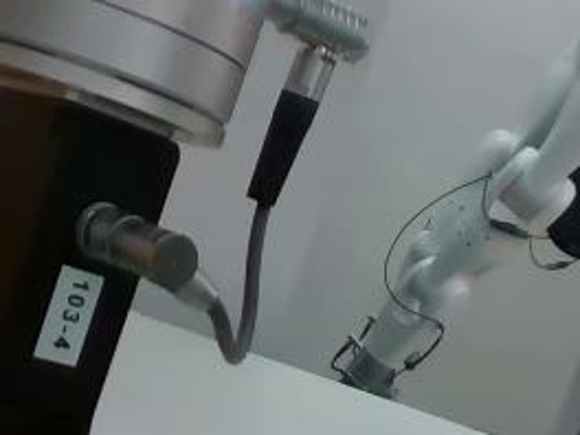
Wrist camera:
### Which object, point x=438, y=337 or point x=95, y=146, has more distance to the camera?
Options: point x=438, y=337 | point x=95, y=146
point x=438, y=337

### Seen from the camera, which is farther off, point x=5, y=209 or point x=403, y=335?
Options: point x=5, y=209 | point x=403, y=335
point x=403, y=335

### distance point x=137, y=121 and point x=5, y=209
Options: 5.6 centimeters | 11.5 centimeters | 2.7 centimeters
2.7 centimeters

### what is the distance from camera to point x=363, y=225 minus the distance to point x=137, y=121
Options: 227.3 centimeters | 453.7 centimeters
227.3 centimeters

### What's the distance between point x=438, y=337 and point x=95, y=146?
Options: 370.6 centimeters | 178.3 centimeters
178.3 centimeters

